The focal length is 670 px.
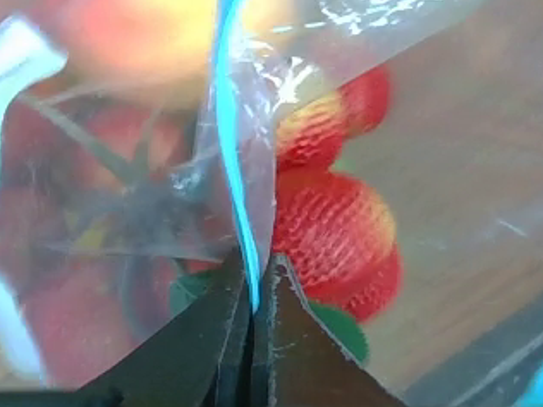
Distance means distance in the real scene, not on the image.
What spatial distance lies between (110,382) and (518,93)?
394 mm

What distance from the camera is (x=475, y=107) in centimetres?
41.2

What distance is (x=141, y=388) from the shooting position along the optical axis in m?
0.078

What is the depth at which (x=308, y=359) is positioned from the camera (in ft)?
0.298

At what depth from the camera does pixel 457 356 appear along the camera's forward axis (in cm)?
42.8

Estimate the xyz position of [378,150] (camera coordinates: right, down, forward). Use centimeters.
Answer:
(6.4, -3.2, 39.5)

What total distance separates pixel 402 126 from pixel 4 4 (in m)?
0.228

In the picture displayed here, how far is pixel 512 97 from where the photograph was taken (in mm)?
420

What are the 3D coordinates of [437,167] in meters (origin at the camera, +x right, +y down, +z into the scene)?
(0.102, -0.023, 0.408)

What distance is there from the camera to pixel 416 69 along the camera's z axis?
396 millimetres

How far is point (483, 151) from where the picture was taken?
1.369 feet

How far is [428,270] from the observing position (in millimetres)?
415

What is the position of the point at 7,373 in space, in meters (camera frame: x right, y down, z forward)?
(-0.132, 0.084, 0.346)

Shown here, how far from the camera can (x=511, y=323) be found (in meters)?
0.438
